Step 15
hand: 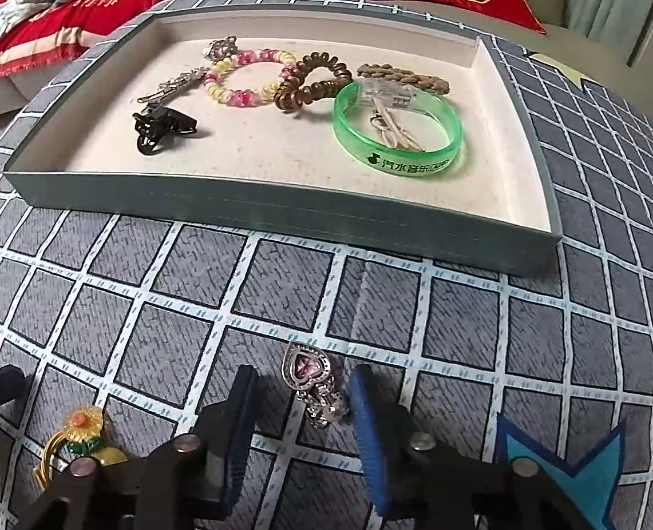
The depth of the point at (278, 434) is 115 mm.
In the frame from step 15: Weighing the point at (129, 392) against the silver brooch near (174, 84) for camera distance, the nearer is the point at (129, 392).
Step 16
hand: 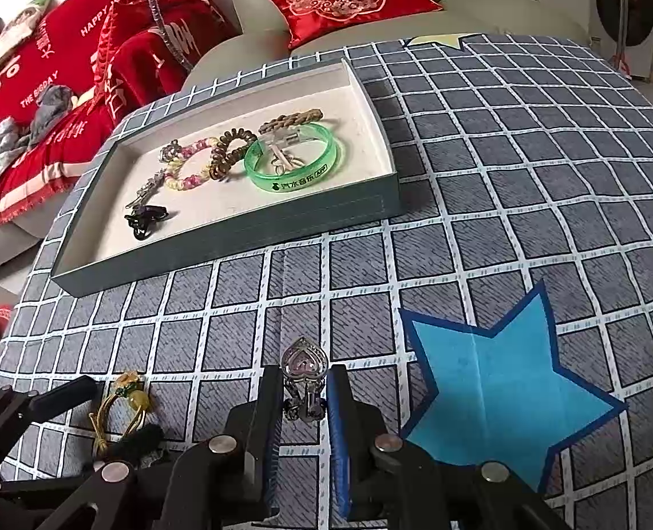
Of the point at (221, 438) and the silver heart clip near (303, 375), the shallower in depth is the point at (221, 438).
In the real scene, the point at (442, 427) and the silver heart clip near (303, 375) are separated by 76 mm, point to point.
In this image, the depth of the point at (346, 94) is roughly 338 mm.
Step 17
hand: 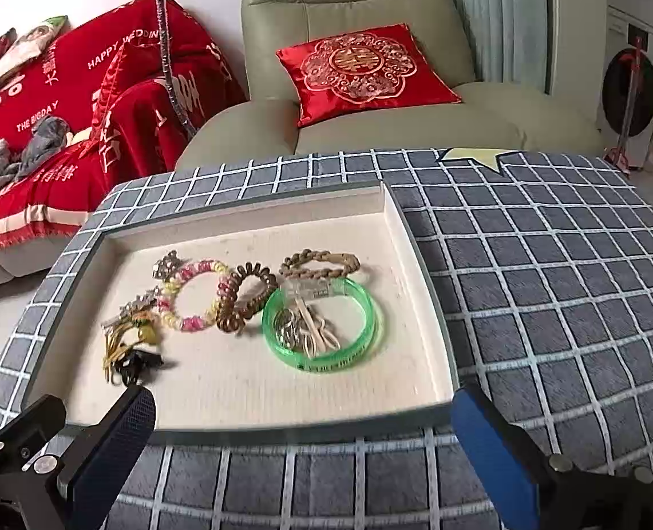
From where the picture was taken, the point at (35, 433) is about 101 mm away.
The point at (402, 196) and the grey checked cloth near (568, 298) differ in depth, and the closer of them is the grey checked cloth near (568, 298).
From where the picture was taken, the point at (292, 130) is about 790 mm away.
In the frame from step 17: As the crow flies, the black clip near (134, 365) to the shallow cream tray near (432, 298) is 204 mm.
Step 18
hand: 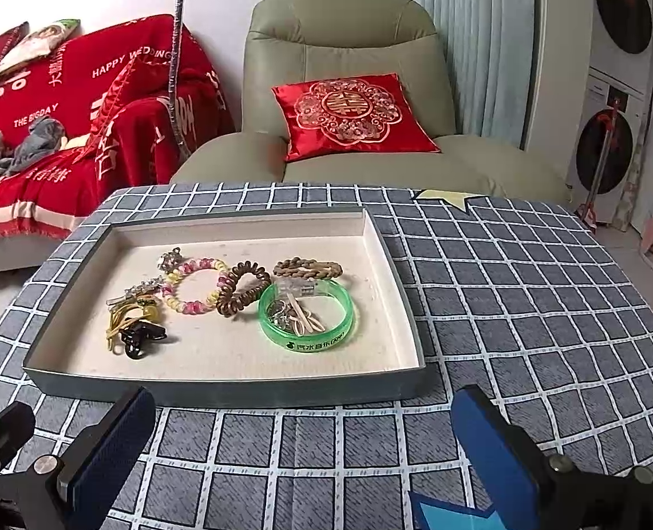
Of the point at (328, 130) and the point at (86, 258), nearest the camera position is the point at (86, 258).
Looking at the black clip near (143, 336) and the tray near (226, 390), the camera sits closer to the tray.
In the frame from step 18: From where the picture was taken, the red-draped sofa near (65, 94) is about 1154 mm away.
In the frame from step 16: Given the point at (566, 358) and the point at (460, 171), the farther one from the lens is the point at (460, 171).
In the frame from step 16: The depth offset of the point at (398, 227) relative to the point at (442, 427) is 74 mm.
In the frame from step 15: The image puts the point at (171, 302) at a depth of 139 mm.
